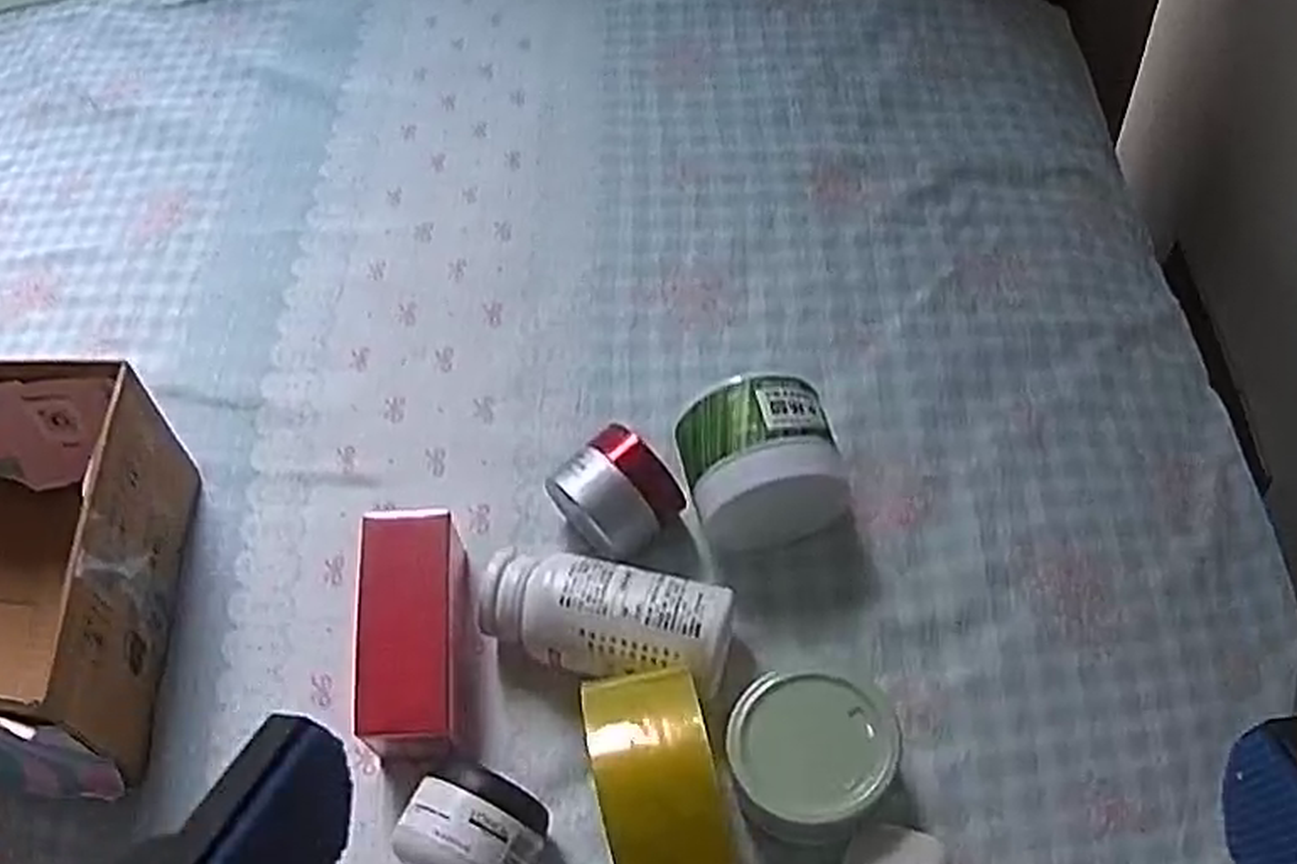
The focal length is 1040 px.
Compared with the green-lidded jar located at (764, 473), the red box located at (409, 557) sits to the left in the photo.
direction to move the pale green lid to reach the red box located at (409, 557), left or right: left
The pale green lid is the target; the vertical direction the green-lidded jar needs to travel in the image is down.
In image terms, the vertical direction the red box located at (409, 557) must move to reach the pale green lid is down.
